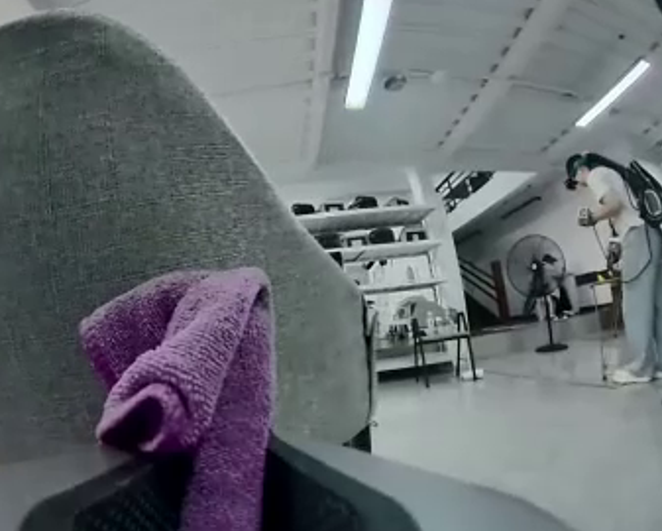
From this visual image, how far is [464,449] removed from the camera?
1.330m

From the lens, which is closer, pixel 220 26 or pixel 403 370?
pixel 220 26

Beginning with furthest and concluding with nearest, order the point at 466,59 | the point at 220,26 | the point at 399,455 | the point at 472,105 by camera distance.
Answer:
the point at 472,105 → the point at 466,59 → the point at 220,26 → the point at 399,455

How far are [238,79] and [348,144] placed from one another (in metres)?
1.807

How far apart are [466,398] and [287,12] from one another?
10.561 feet

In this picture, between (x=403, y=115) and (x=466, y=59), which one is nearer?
(x=466, y=59)

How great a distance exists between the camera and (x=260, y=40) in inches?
84.65

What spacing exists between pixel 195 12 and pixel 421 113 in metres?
2.730

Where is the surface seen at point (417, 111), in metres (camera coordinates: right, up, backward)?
(1.104, 1.818, -3.509)

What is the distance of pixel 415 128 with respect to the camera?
3.846m

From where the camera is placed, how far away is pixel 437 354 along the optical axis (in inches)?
135.03

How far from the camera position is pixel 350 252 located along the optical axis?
135.16 inches

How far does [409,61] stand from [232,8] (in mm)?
1732

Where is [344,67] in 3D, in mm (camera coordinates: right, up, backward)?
(228, 1873, -2666)

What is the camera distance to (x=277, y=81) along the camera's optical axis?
2.659m

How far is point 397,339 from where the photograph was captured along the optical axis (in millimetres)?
3894

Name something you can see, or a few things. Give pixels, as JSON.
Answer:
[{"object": "cloth", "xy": [195, 439]}]

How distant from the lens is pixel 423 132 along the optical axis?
3.956 m
